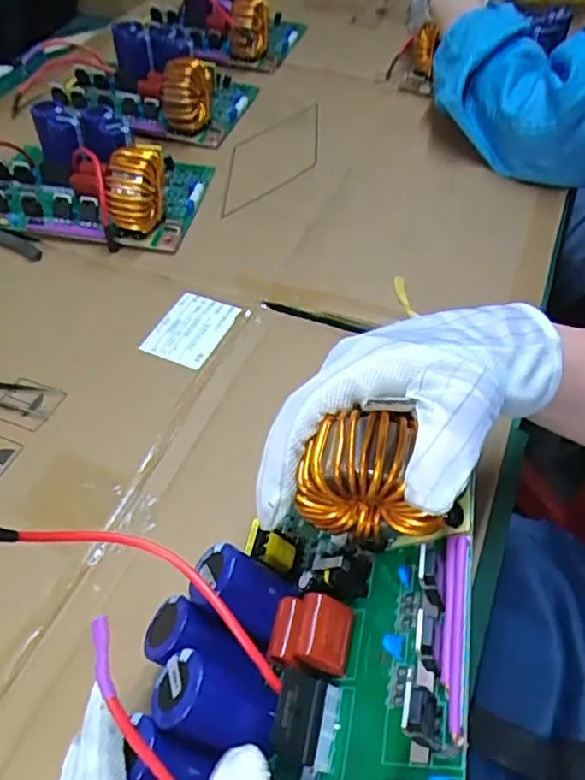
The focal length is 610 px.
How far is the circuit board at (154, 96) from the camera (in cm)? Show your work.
Edges: (75, 69), (223, 141)
Actual size ≈ 17.5 cm
Size in pixels = √((223 − 75)² + (141 − 69)²) = 165 px
Depth = focal length × actual size / size in pixels = 610 × 17.5 / 165 = 64.7 cm
